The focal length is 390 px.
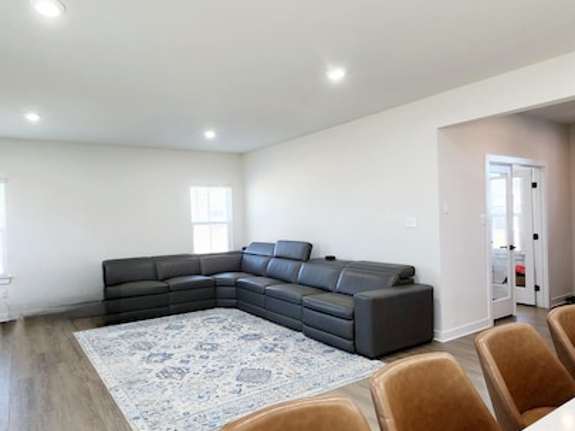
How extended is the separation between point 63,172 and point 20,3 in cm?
387

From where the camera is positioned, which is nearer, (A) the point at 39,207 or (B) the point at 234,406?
(B) the point at 234,406

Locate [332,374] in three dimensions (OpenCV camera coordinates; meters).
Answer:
(0.36, 1.37, 3.37)

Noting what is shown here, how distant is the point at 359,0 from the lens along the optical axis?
2317mm

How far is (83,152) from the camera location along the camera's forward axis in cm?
552

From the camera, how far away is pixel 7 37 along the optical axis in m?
2.30

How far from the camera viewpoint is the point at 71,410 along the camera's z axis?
256 centimetres

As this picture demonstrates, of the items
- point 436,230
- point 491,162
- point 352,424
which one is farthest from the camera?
point 491,162

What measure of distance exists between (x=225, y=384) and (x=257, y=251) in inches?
137

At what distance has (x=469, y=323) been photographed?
4628mm

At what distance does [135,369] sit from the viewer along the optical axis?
3.33 metres

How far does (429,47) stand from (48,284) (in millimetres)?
5446

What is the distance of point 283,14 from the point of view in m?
2.40

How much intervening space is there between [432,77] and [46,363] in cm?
445

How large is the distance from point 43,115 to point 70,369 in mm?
2708

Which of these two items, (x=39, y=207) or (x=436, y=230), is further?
(x=39, y=207)

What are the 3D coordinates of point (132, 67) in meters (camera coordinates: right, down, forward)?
(-1.23, -1.16, 2.94)

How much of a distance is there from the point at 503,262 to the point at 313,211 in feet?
8.43

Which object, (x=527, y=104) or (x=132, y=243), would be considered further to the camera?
(x=132, y=243)

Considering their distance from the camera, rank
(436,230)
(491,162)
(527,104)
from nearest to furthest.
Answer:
(527,104) → (436,230) → (491,162)

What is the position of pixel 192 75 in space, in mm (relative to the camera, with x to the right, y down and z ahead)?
(-819, -1172, 3230)

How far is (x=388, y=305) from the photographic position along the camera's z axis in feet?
12.8

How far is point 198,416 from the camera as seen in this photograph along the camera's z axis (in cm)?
258
